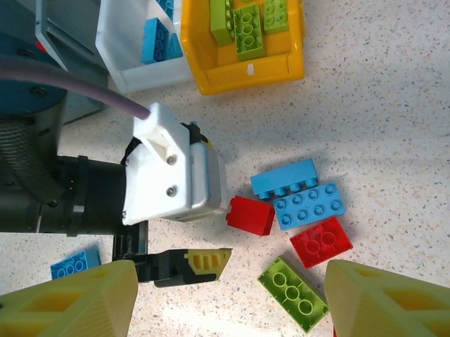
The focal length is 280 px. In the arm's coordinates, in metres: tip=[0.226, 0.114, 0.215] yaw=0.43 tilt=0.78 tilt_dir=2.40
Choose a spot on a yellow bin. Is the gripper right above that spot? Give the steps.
Yellow bin: pixel (219, 73)
Where the gripper would land: (298, 251)
Gap right in the image: about -0.069 m
Gap up in the image: about 0.190 m
Image right, in the arm's axes = (cos(yaw), sin(yaw)) = (cos(0.43), sin(0.43)) = (0.909, 0.417)
Image up, in the arm's axes = (-sin(yaw), cos(yaw)) = (-0.417, 0.909)
Move = gap right * image right + gap up * image up = -0.069 * (0.909, 0.417) + 0.190 * (-0.417, 0.909) = (-0.142, 0.144) m
Goal = tip + move = (0.226, 0.114) + (-0.142, 0.144) = (0.084, 0.258) m
Distance to move = sqrt((-0.142)^2 + 0.144^2) = 0.202 m
Lined up (within 0.02 m)? 0.202 >= 0.02, so no
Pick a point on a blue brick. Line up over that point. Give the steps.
Blue brick: pixel (316, 203)
Where the gripper would land: (298, 251)
Gap right in the image: about 0.020 m
Gap up in the image: about 0.044 m
Image right, in the arm's axes = (cos(yaw), sin(yaw)) = (cos(0.43), sin(0.43)) = (0.909, 0.417)
Image up, in the arm's axes = (-sin(yaw), cos(yaw)) = (-0.417, 0.909)
Move = gap right * image right + gap up * image up = 0.020 * (0.909, 0.417) + 0.044 * (-0.417, 0.909) = (0.000, 0.048) m
Goal = tip + move = (0.226, 0.114) + (0.000, 0.048) = (0.226, 0.162) m
Distance to move = sqrt(0.000^2 + 0.048^2) = 0.048 m
Already lined up (within 0.02 m)? 0.048 >= 0.02, so no
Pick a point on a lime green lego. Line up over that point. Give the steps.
Lime green lego: pixel (296, 296)
Where the gripper would land: (298, 251)
Gap right in the image: about -0.005 m
Gap up in the image: about -0.042 m
Image right, in the arm's axes = (cos(yaw), sin(yaw)) = (cos(0.43), sin(0.43)) = (0.909, 0.417)
Image up, in the arm's axes = (-sin(yaw), cos(yaw)) = (-0.417, 0.909)
Move = gap right * image right + gap up * image up = -0.005 * (0.909, 0.417) + (-0.042) * (-0.417, 0.909) = (0.013, -0.040) m
Goal = tip + move = (0.226, 0.114) + (0.013, -0.040) = (0.239, 0.074) m
Distance to move = sqrt(0.013^2 + (-0.040)^2) = 0.042 m
Already lined up (within 0.02 m)? 0.042 >= 0.02, so no
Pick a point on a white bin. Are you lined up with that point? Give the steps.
White bin: pixel (122, 17)
Where the gripper would land: (298, 251)
Gap right in the image: about -0.207 m
Gap up in the image: about 0.304 m
Image right, in the arm's axes = (cos(yaw), sin(yaw)) = (cos(0.43), sin(0.43)) = (0.909, 0.417)
Image up, in the arm's axes = (-sin(yaw), cos(yaw)) = (-0.417, 0.909)
Move = gap right * image right + gap up * image up = -0.207 * (0.909, 0.417) + 0.304 * (-0.417, 0.909) = (-0.315, 0.190) m
Goal = tip + move = (0.226, 0.114) + (-0.315, 0.190) = (-0.089, 0.304) m
Distance to move = sqrt((-0.315)^2 + 0.190^2) = 0.368 m
Lined up (within 0.02 m)? 0.368 >= 0.02, so no
